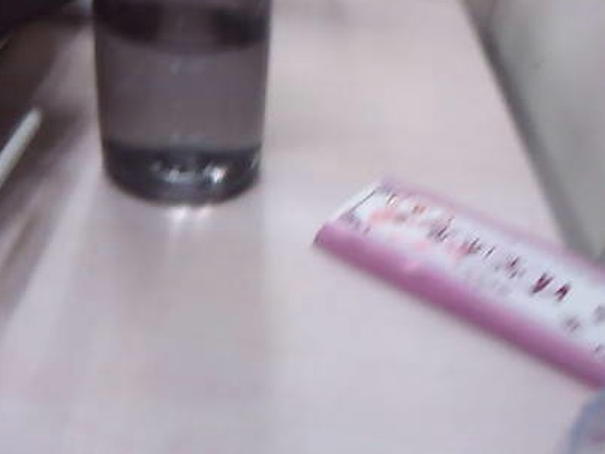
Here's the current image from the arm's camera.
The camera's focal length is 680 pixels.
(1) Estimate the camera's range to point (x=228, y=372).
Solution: Around 21.6 cm.
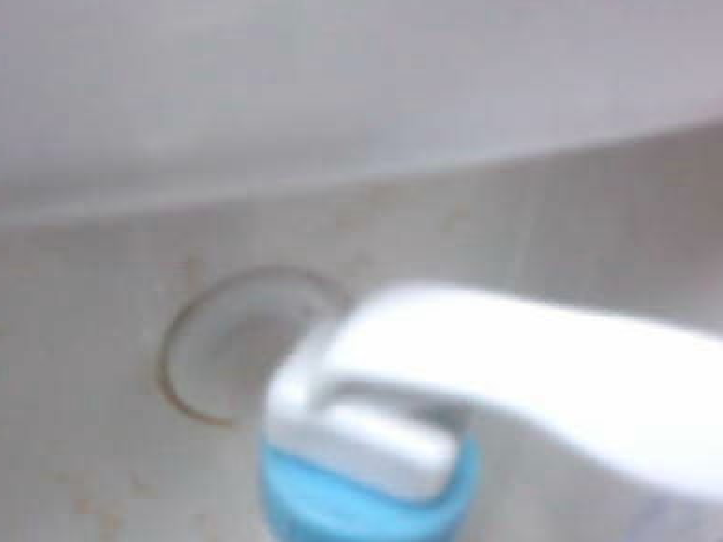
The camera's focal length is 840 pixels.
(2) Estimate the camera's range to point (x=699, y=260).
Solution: Around 12.0 cm.
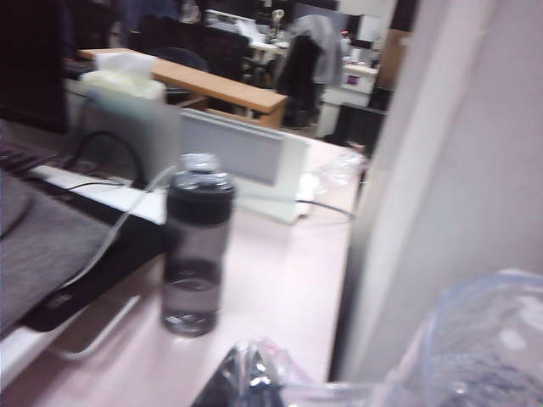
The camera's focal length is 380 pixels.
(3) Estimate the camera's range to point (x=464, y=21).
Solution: Around 34.7 cm.
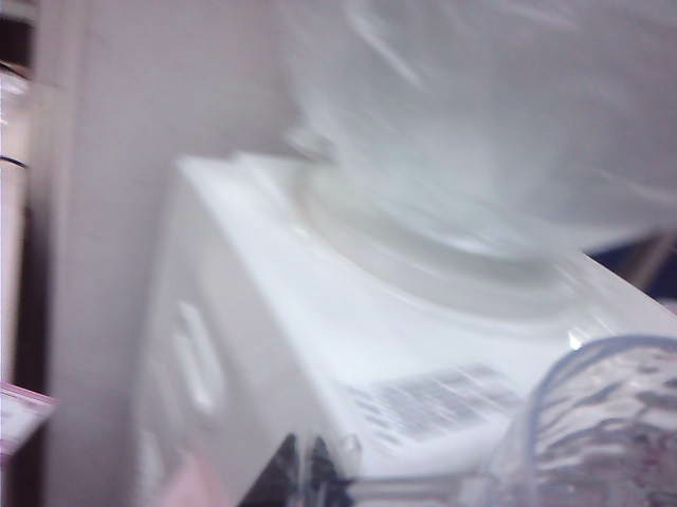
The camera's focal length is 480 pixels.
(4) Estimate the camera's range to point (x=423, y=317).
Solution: Around 23.3 cm.
